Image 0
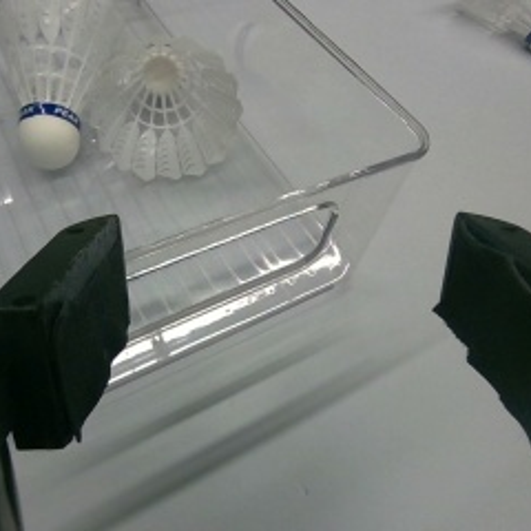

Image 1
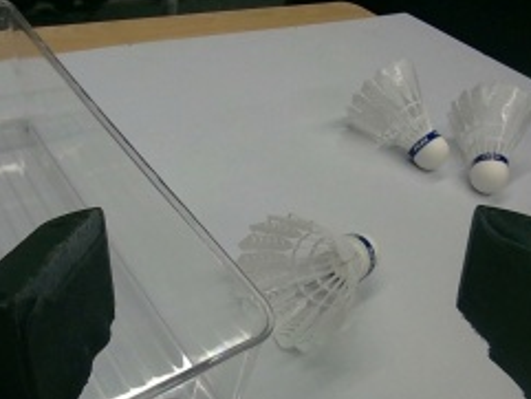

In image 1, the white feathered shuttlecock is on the right.
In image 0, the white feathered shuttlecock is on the left.
